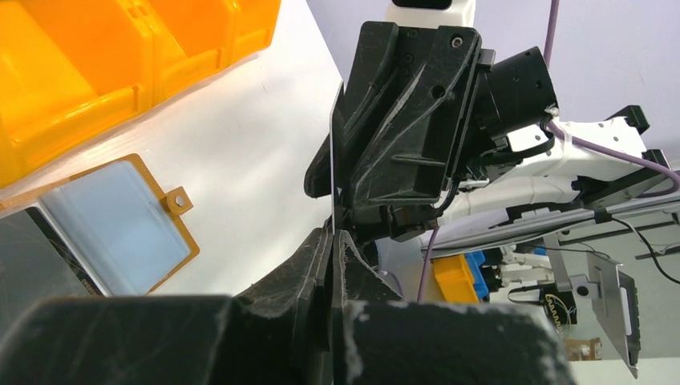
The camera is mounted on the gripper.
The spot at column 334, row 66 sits 73.7 cm from the camera.
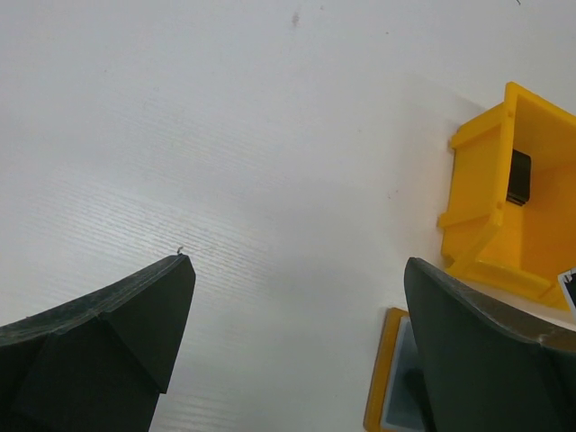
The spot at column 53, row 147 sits 29.3 cm from the camera.
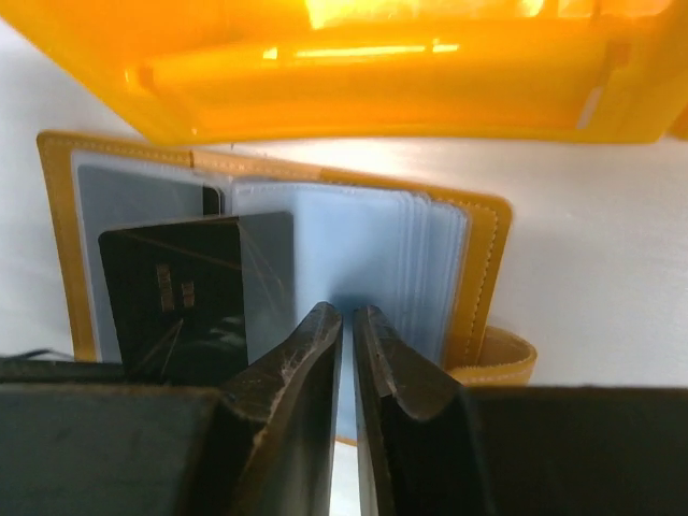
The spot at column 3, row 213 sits 18.8 cm from the camera.
